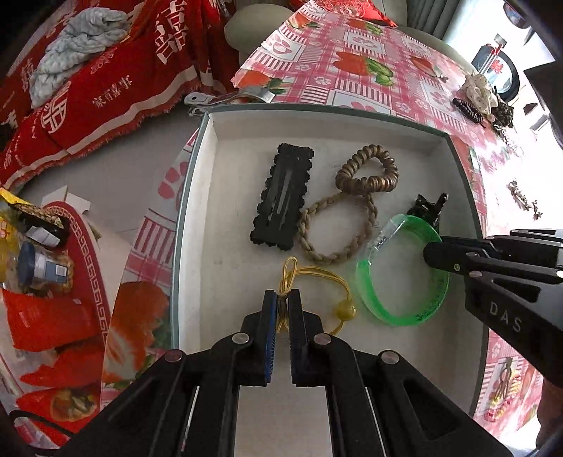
The vector from the black hair clip at (281, 200) to the shallow white tray at (200, 196) has a length of 0.054 m.
Measured across, the black hair clip comes to 0.029 m.
By my estimate, the shallow white tray is 0.135 m from the camera.
Measured from the camera, the black hair clip is 0.140 m away.
